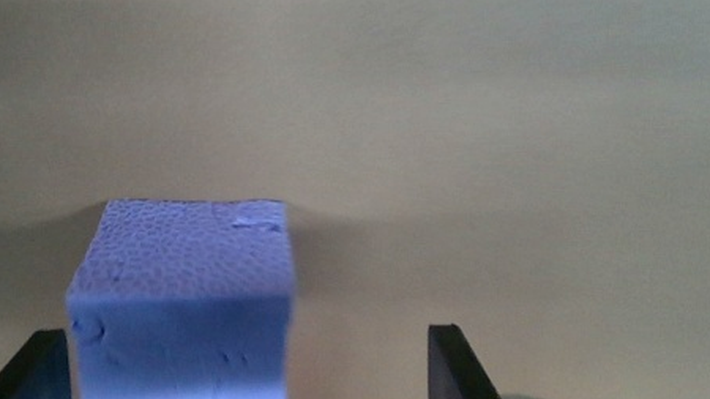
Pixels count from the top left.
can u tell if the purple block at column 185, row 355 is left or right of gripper Left
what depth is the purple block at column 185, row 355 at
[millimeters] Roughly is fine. 152 millimeters
